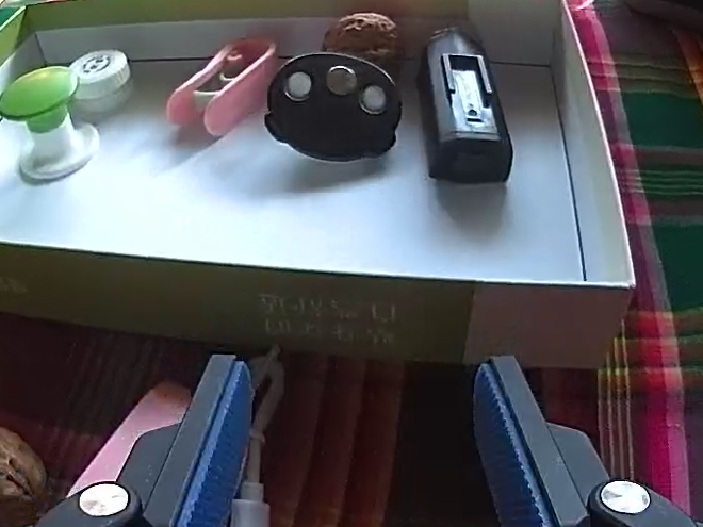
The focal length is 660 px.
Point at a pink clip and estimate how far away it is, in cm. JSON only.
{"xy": [218, 92], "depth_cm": 23.2}
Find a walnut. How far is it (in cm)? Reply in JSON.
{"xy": [362, 33], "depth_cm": 23.8}
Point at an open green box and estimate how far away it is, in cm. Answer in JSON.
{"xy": [192, 267], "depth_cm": 15.1}
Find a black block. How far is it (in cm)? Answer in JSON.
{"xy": [466, 124], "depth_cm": 20.6}
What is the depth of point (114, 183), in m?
0.23
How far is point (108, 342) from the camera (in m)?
0.18
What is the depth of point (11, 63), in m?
0.26
